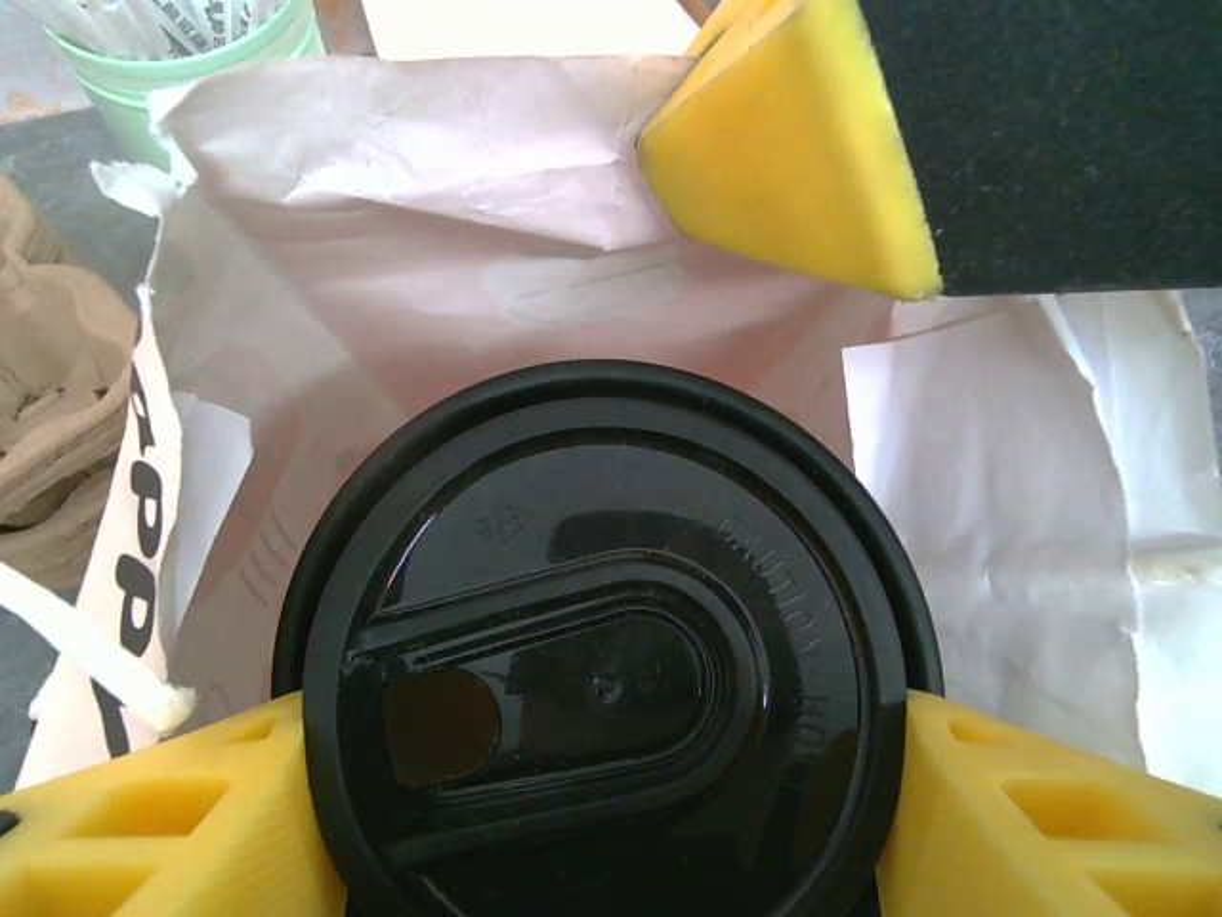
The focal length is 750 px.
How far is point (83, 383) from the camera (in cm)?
32.6
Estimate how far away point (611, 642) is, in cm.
8.9
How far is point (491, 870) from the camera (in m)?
0.081
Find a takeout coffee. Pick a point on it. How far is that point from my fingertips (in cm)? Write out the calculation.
Where the fingertips would meet: at (611, 738), depth ≈ 9.4 cm
Takeout coffee: at (596, 593), depth ≈ 8.9 cm
Forward = object depth - fingertip depth = 8.9 - 9.4 = -0.5 cm
Right of the fingertips ≈ -0.2 cm
Down from the fingertips ≈ -1.9 cm
Total distance = √(forward² + right² + down²) = √((-0.5)² + (-0.2)² + (-1.9)²) = 2.0 cm
